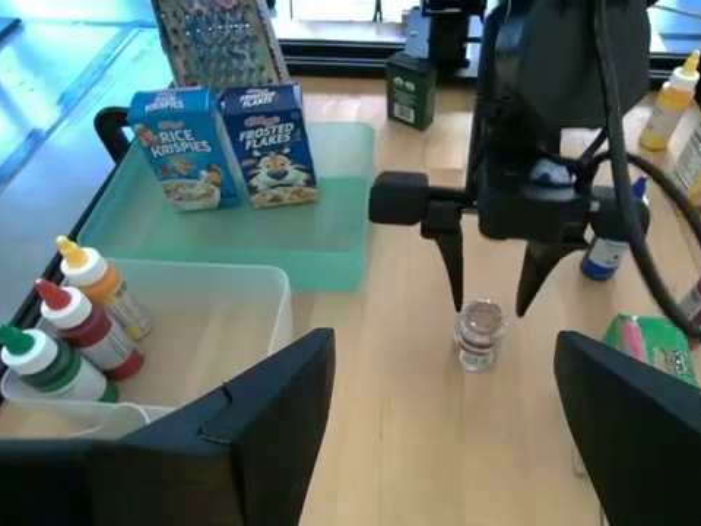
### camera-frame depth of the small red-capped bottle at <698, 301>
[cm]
37.6 cm

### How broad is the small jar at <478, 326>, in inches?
1.5 in

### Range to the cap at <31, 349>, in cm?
30.9 cm

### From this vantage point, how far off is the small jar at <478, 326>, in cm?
36.6 cm

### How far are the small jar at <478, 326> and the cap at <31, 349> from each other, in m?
0.310 m

